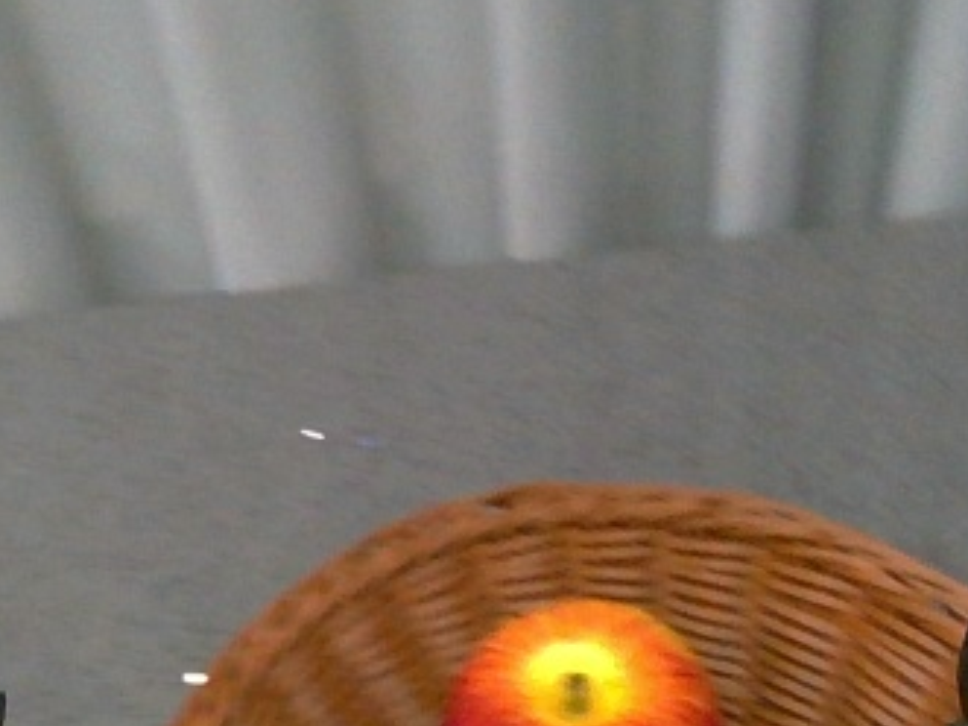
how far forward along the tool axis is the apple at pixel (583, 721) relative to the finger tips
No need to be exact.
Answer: Around 12 centimetres forward.
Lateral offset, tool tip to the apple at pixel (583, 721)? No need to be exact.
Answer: Approximately 5 centimetres right.
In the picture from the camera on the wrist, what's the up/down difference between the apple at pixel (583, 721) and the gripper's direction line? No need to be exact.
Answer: It's 13 centimetres down.
